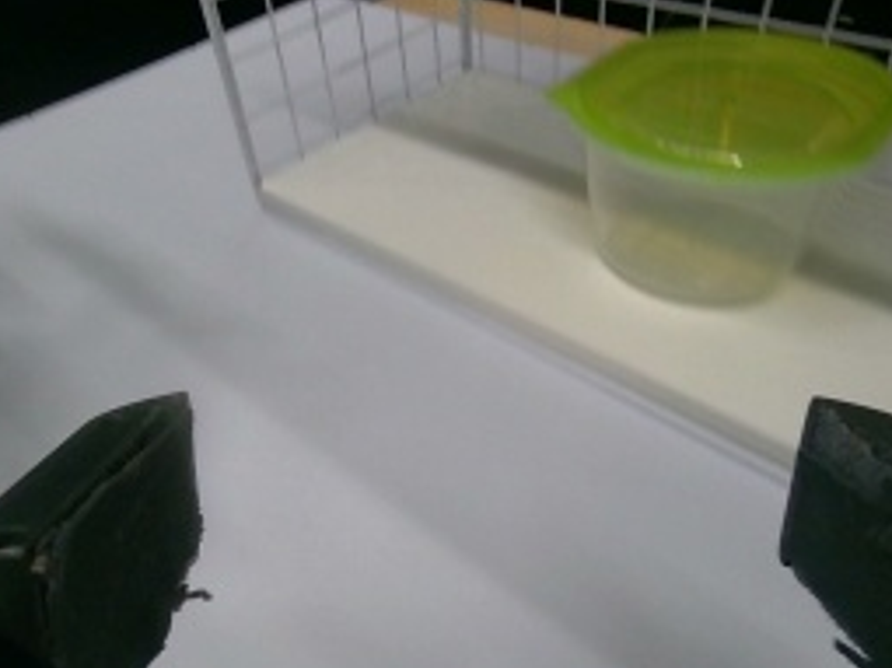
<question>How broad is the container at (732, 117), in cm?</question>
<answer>Approximately 9.0 cm</answer>
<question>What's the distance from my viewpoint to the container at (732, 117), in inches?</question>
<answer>Approximately 9.9 in</answer>
